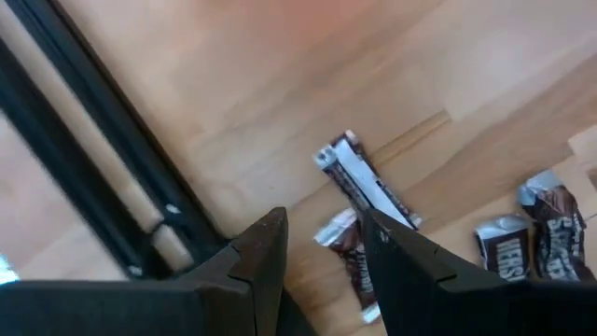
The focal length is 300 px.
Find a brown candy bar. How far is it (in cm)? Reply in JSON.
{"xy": [502, 233], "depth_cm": 18.2}
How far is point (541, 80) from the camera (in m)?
0.174
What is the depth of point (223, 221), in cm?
22.1
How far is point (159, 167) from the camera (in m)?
0.205
